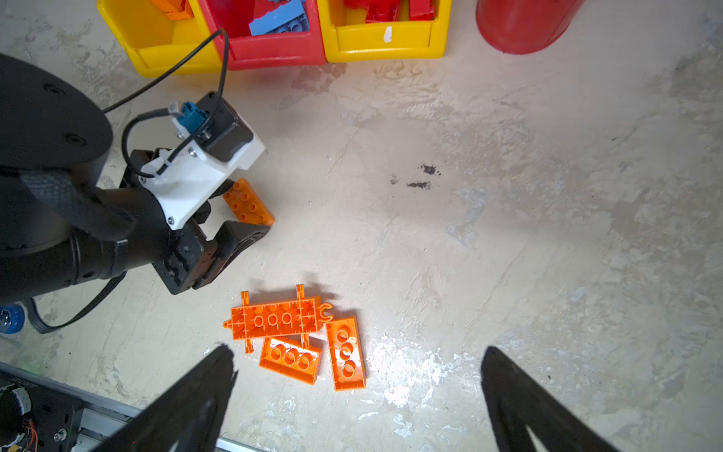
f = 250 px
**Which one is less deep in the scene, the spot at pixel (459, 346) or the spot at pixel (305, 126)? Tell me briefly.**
The spot at pixel (459, 346) is nearer the lens.

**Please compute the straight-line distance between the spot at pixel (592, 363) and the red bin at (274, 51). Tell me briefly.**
Roughly 421 mm.

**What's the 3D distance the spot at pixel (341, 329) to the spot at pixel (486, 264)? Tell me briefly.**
Roughly 157 mm.

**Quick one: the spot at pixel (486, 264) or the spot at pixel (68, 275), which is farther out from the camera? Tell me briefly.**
The spot at pixel (486, 264) lies farther out.

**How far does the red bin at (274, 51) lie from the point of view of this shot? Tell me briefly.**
About 272 mm from the camera.

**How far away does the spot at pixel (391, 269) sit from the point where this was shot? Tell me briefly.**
That's 269 mm.

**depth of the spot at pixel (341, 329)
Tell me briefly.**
The spot at pixel (341, 329) sits about 261 mm away.

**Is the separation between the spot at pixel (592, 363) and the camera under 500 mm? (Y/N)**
Y.

